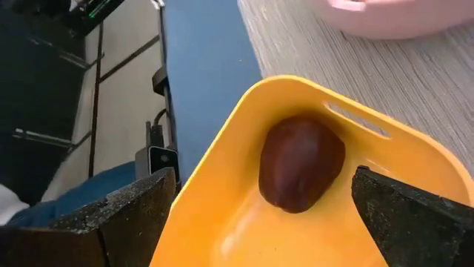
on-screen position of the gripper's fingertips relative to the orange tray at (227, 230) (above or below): above
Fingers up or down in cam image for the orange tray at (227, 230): down
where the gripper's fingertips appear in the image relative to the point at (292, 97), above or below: below
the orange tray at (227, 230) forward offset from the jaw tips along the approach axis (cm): 9
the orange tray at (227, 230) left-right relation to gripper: left
